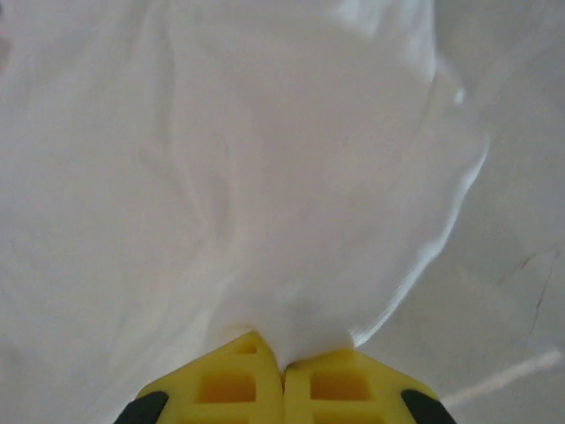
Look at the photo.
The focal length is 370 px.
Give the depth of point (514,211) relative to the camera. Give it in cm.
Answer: Somewhere near 23 cm.
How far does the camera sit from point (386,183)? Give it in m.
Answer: Around 0.26 m.
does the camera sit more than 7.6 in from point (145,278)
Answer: yes
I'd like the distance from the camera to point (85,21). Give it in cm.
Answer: Close to 36 cm.
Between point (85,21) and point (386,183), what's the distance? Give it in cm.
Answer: Around 33 cm.
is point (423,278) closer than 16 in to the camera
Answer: yes
